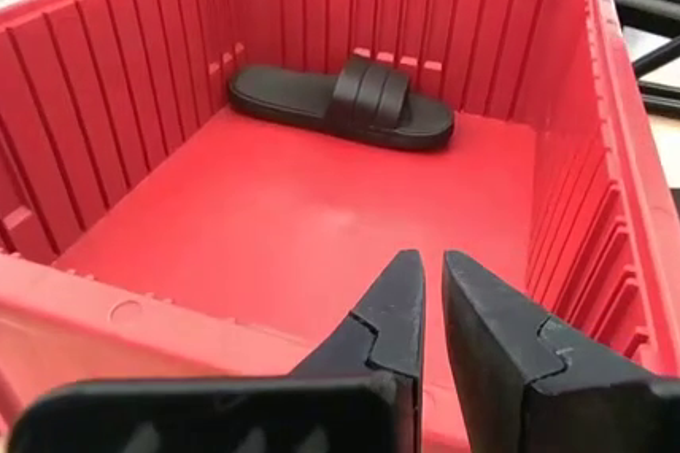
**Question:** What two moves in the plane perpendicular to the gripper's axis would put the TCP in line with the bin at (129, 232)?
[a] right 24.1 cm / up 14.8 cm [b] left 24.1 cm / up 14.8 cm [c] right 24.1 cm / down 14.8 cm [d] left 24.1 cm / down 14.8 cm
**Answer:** d

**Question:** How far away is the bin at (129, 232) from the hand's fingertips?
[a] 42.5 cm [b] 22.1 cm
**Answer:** a

